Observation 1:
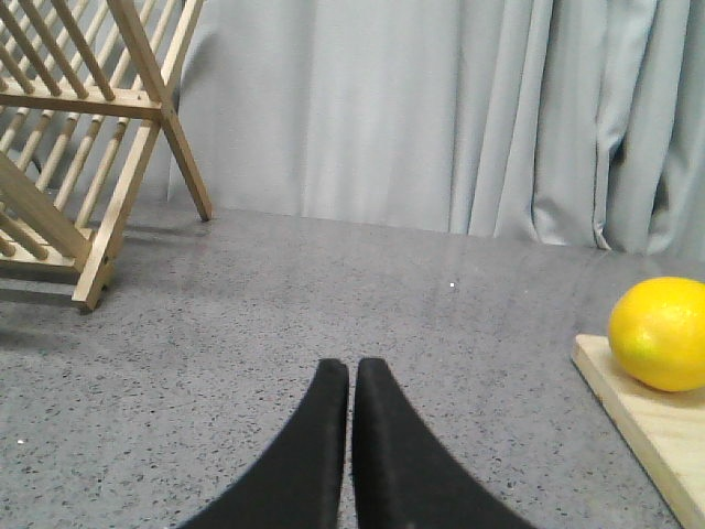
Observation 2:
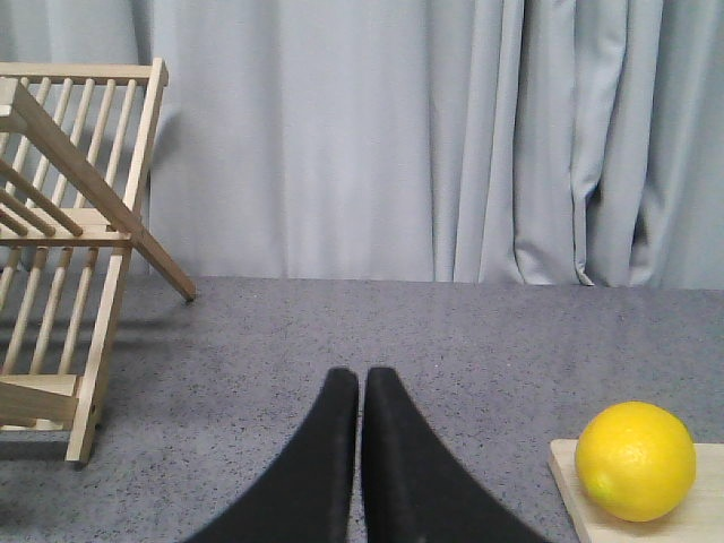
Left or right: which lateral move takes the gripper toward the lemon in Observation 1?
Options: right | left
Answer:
right
